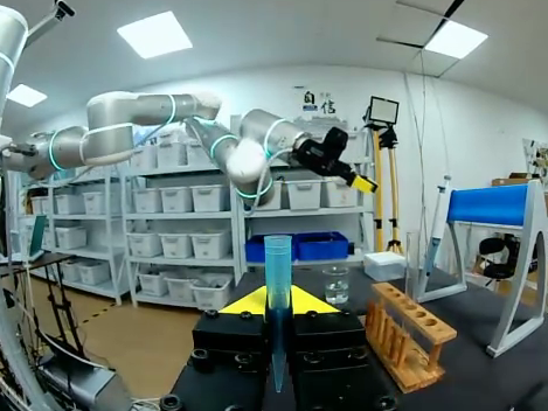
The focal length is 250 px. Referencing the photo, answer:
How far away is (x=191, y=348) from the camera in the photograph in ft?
4.865

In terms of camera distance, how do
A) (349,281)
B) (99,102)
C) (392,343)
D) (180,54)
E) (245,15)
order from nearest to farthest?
(392,343) → (99,102) → (349,281) → (245,15) → (180,54)

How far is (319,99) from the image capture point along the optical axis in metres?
2.554

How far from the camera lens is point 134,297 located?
7.002ft

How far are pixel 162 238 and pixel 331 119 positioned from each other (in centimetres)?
211.4

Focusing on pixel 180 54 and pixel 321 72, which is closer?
pixel 180 54

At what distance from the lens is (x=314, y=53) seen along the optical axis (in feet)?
7.561

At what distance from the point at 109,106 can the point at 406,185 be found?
2773 millimetres

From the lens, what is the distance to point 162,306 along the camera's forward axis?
2201 millimetres

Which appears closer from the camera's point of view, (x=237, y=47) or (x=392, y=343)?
(x=392, y=343)

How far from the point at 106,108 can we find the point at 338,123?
243.6 cm

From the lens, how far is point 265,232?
102.18 inches

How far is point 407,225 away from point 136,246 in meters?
2.873

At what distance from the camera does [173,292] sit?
209.1 centimetres

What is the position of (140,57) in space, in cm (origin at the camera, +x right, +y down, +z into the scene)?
(-148.1, -160.7, 206.2)

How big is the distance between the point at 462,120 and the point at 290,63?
240.8 cm

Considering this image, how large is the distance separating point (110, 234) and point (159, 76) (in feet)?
6.398

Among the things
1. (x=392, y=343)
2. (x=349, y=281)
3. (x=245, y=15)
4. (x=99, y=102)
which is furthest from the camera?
(x=245, y=15)

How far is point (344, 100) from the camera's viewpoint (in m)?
2.541

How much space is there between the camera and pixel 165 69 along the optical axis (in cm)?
240.5

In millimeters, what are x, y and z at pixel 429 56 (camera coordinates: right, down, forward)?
(1810, -1737, 2066)

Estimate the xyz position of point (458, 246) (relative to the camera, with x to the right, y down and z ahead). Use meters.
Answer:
(0.459, 0.107, 0.484)

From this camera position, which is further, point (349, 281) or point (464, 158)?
point (464, 158)
